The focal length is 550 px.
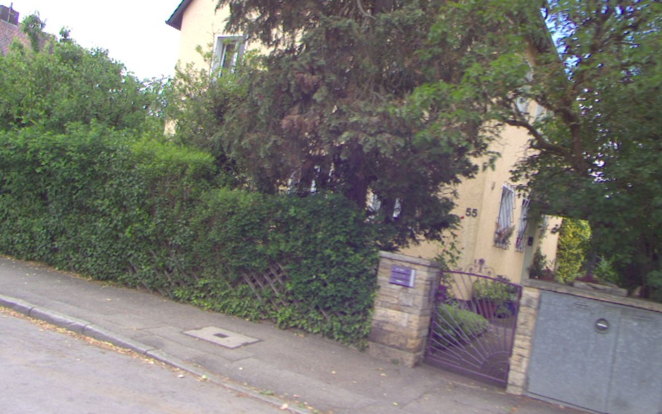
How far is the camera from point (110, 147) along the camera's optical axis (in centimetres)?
848

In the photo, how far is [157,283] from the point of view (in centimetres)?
810

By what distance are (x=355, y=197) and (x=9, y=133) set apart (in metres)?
6.05

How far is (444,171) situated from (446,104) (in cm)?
80

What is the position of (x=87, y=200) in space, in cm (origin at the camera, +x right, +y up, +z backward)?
(-380, 9, -878)

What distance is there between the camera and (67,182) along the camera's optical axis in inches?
355

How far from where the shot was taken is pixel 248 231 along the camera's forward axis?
7.26 meters

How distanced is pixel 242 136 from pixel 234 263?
1.64 metres

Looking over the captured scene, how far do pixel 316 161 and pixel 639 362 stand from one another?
4680 millimetres

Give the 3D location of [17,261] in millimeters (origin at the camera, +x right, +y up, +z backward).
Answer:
(-5510, -933, -9918)

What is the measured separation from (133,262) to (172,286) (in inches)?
29.4

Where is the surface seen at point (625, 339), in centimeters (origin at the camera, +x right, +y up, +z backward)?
(284, -123, -508)

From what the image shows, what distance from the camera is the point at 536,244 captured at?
52.0ft

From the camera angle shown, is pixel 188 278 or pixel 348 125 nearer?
pixel 348 125

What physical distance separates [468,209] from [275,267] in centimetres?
429

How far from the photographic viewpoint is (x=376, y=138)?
5.78 metres

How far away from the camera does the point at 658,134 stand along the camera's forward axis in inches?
230

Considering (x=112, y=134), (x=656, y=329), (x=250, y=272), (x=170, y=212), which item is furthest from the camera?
(x=112, y=134)

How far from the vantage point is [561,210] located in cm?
582

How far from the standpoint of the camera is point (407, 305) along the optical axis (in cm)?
619

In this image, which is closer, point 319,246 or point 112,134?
point 319,246

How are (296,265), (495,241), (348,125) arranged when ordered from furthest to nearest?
(495,241), (296,265), (348,125)

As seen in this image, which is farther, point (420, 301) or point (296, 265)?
point (296, 265)
